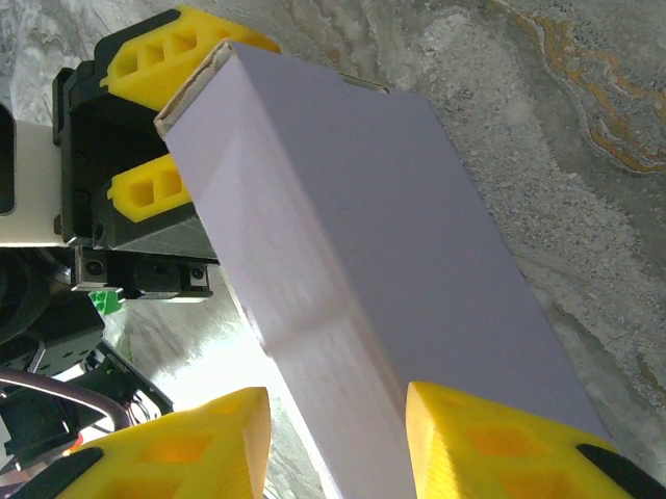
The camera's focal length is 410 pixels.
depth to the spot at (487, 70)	0.198 m
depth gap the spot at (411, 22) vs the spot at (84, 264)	0.061 m
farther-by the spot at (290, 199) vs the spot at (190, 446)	0.034 m
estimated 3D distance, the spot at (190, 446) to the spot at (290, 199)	0.059 m
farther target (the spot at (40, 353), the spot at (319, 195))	the spot at (40, 353)
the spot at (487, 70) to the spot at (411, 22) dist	0.050 m
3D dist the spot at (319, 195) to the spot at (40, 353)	0.220 m
